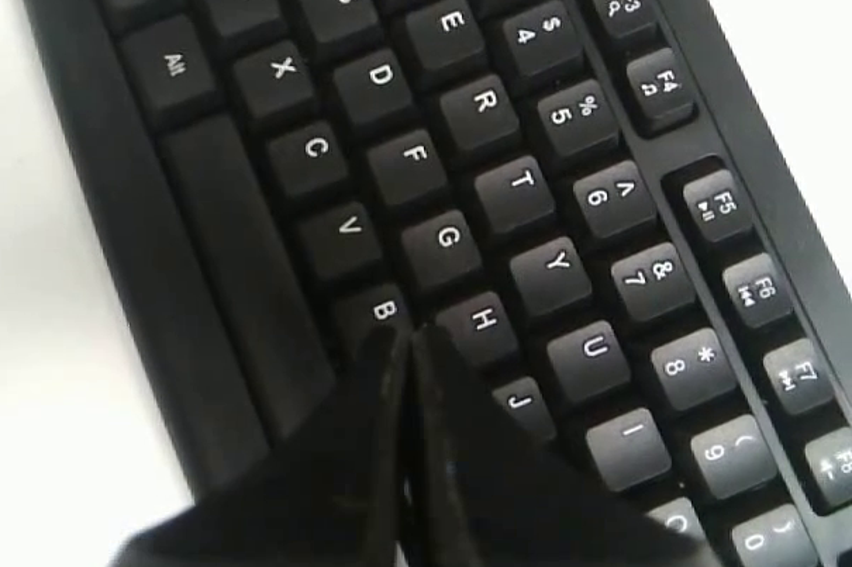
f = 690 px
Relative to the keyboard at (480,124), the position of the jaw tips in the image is lower.
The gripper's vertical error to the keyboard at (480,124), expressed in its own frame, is 0.041 meters up.
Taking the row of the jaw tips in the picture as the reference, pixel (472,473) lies below it.
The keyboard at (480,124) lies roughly 0.063 meters from the fingertips.
